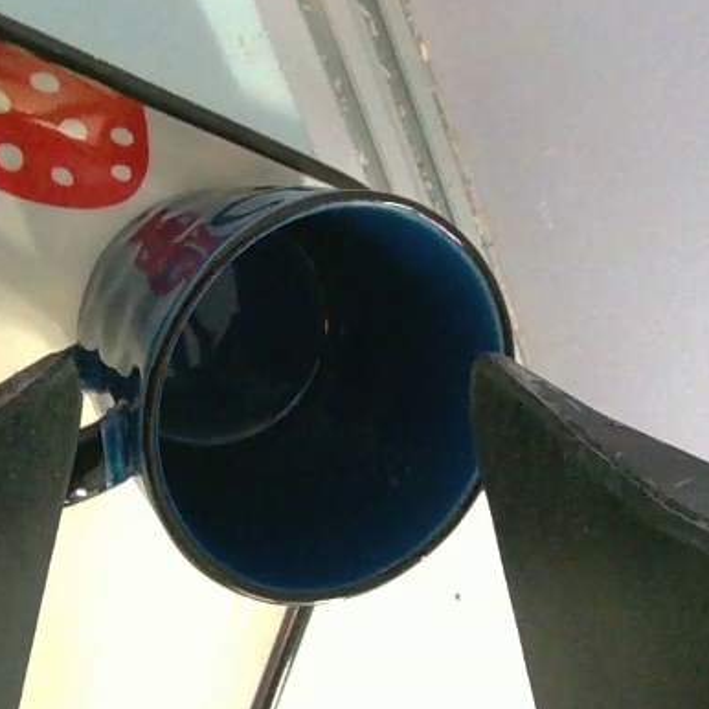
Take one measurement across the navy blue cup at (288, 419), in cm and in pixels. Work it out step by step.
Actual size ≈ 8.9 cm
Edges: (278, 600), (303, 188)
Size in the image = sqrt((303 - 278)^2 + (600 - 188)^2) = 413 px
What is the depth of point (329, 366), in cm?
24.9
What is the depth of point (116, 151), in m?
0.22
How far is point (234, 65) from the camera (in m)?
0.24
